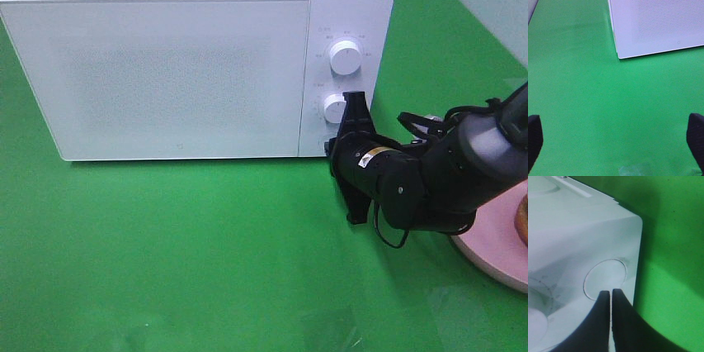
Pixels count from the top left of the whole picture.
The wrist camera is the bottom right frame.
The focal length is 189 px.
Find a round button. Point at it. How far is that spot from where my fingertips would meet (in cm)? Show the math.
Where the fingertips would meet: at (606, 303), depth ≈ 12.0 cm
Round button: at (605, 276), depth ≈ 13.4 cm
Ahead = object depth − fingertip depth = 13.4 − 12.0 = 1.4 cm
Right of the fingertips ≈ -0.1 cm
Down from the fingertips ≈ -1.6 cm
Distance = √(ahead² + right² + down²) = √(1.4² + (-0.1)² + (-1.6)²) = 2.1 cm
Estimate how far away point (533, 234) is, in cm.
9.7
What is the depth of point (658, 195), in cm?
13.3
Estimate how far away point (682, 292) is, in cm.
13.1
